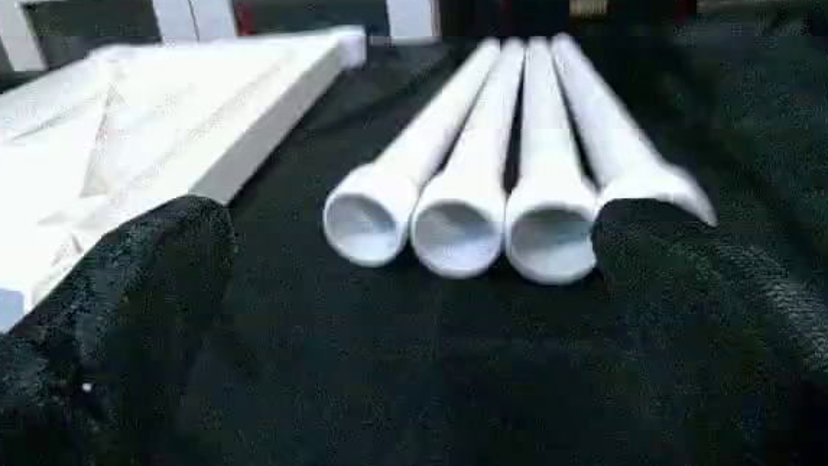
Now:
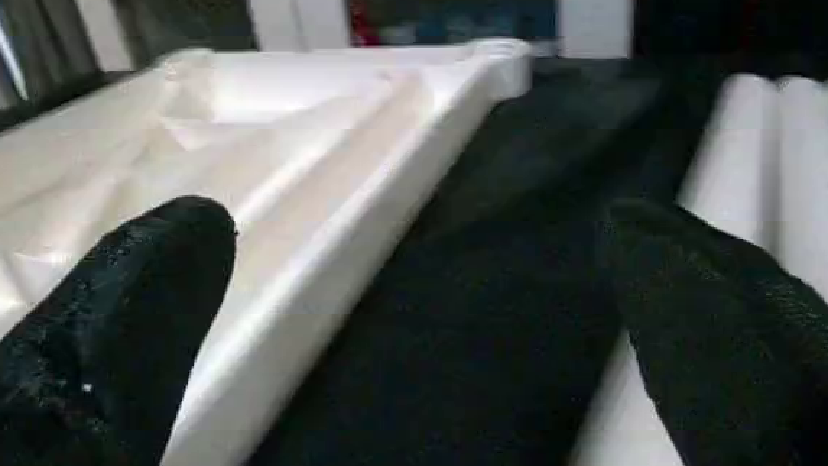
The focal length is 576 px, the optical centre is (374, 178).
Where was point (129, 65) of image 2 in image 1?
[40, 67]
